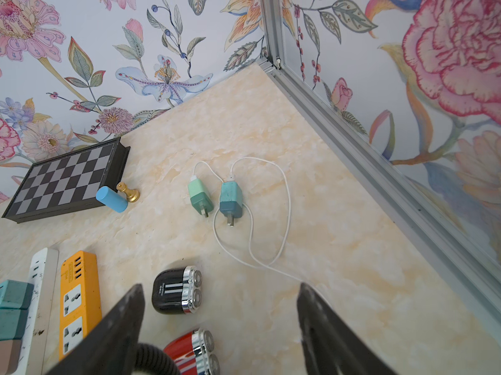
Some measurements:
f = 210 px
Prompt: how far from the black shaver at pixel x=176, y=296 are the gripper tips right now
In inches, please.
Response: 8.8

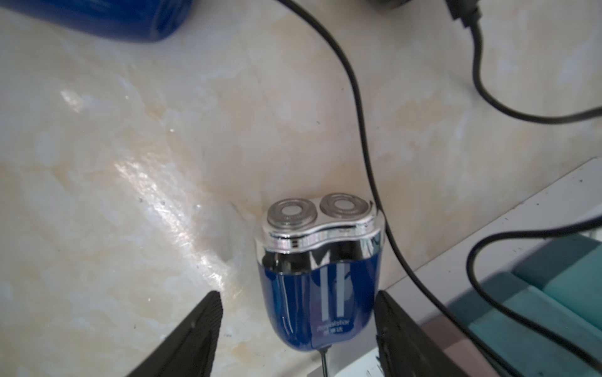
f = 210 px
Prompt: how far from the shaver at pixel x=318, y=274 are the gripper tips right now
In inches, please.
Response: 1.0

